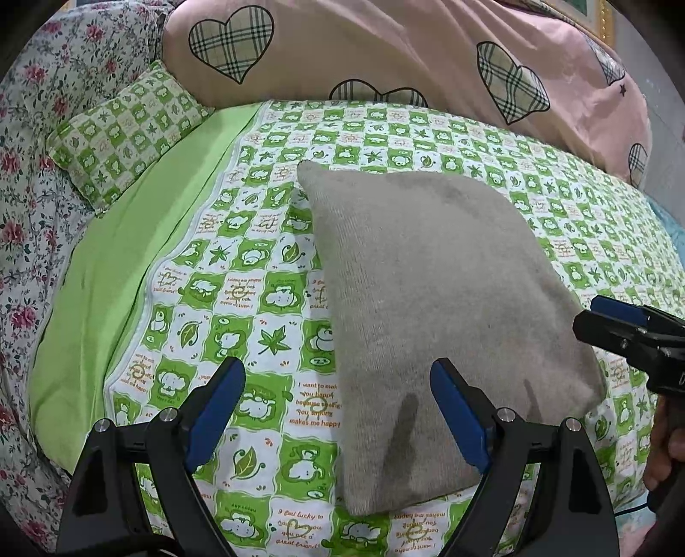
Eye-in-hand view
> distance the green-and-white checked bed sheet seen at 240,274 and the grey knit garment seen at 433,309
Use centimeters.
Around 19.0 cm.
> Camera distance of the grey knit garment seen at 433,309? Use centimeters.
Somewhere near 16.9 cm.
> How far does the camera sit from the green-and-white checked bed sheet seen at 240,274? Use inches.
I'd estimate 10.3 in.
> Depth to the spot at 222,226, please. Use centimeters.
I'd say 30.3 cm.
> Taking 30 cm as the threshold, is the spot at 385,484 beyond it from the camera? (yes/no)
no
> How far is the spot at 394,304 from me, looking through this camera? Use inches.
Its depth is about 6.8 in.
